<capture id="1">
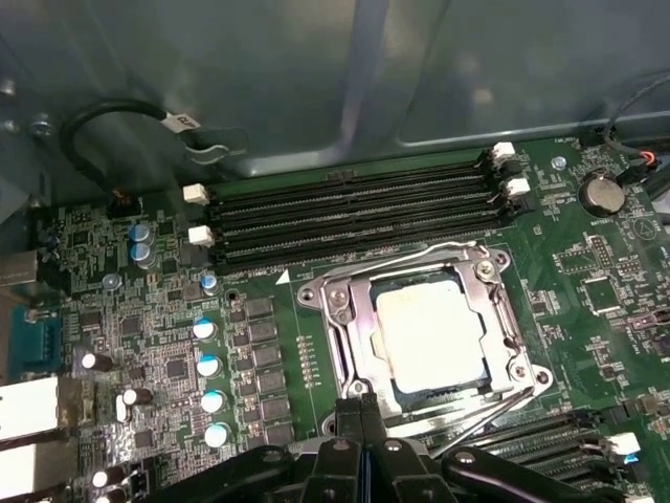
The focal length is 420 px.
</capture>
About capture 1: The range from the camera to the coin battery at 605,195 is 21 cm.
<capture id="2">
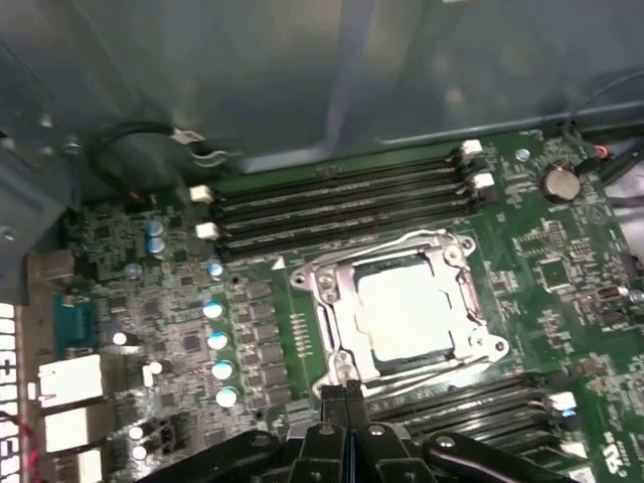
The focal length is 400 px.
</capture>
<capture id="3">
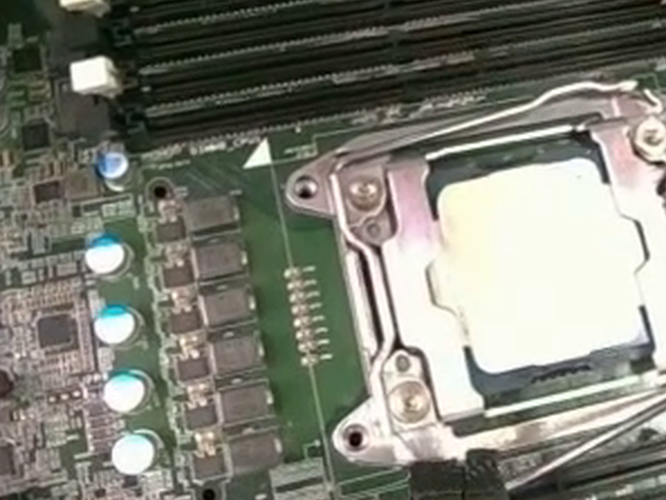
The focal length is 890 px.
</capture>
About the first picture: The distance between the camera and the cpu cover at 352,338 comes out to 17 cm.
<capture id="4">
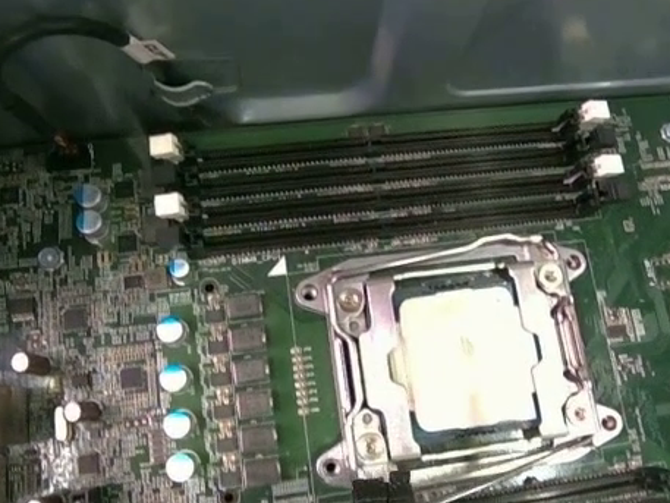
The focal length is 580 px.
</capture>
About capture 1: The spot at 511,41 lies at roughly 16 cm from the camera.
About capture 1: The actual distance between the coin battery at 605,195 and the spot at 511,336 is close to 9 cm.
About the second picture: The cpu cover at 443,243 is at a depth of 21 cm.
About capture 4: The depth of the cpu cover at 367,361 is 18 cm.
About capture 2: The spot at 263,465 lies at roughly 10 cm from the camera.
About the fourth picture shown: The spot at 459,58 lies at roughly 19 cm from the camera.
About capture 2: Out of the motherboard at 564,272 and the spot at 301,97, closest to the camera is the spot at 301,97.
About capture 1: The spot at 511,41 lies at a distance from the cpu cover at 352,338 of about 13 cm.
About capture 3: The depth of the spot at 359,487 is 19 cm.
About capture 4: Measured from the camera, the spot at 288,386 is 19 cm away.
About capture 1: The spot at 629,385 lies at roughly 18 cm from the camera.
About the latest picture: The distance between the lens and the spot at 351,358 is 19 cm.
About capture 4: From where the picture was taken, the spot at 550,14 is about 17 cm away.
